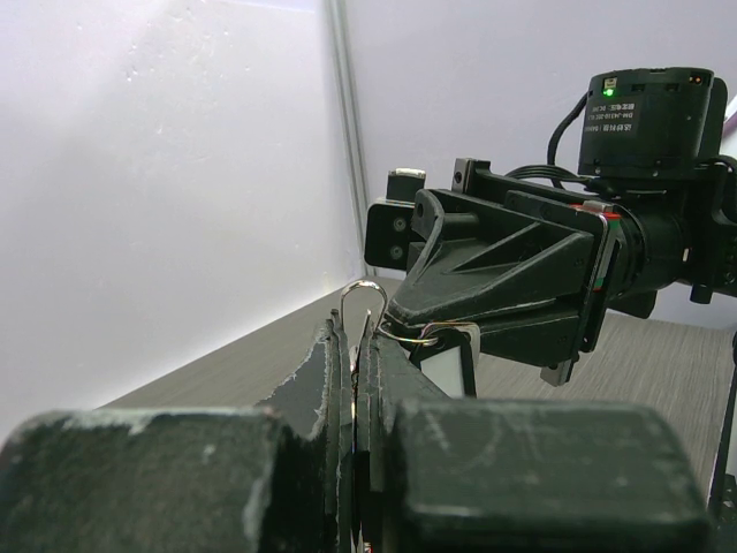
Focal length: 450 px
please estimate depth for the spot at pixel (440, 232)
18.4 cm
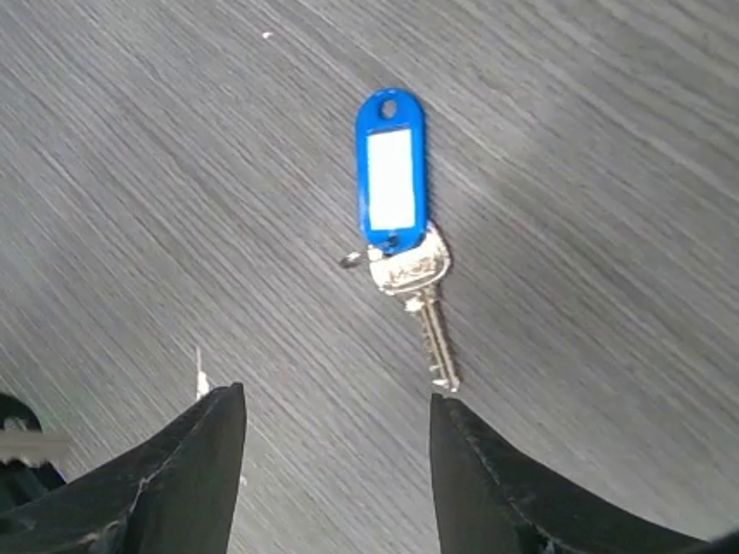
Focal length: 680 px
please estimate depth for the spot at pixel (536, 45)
18.5 cm
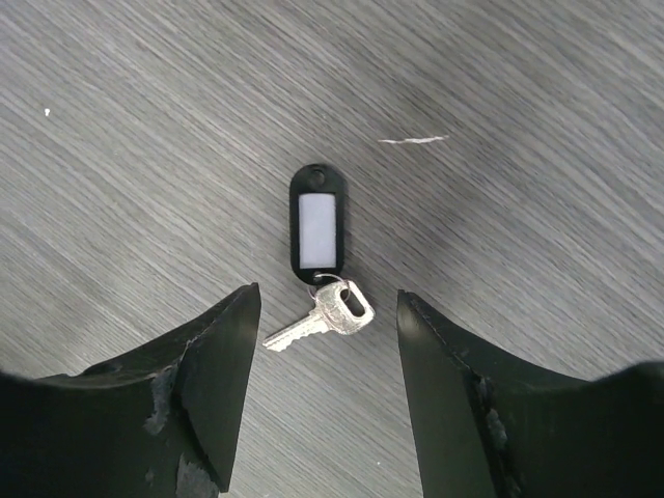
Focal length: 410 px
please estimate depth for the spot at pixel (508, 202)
15.4 cm
